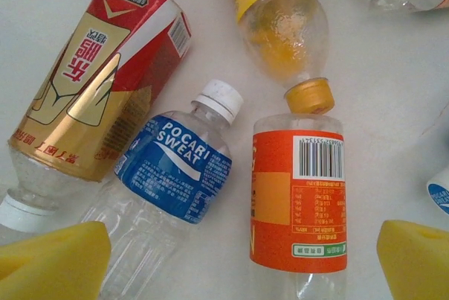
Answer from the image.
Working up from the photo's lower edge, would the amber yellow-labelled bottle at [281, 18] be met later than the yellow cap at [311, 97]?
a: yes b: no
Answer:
a
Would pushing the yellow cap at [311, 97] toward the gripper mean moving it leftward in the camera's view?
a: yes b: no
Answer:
a
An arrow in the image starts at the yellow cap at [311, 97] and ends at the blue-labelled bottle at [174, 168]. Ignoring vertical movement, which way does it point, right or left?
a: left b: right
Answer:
a
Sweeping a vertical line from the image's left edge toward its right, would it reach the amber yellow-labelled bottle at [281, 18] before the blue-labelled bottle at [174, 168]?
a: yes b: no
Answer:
b
